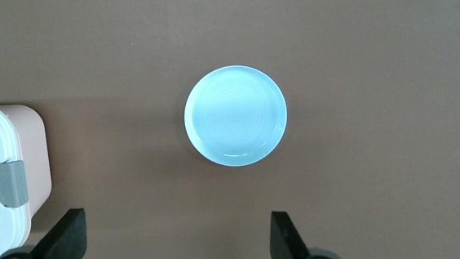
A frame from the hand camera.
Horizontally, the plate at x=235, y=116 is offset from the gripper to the right.
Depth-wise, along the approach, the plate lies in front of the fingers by 415 millimeters.
